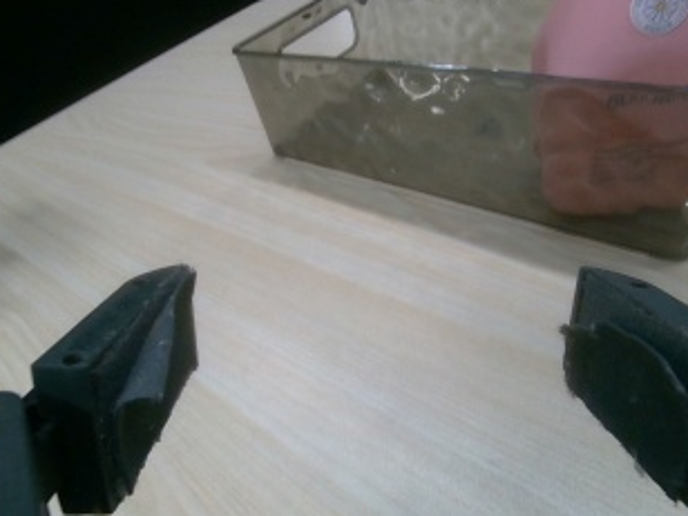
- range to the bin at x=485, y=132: 219 millimetres
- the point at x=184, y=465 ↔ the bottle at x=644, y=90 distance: 216 millimetres
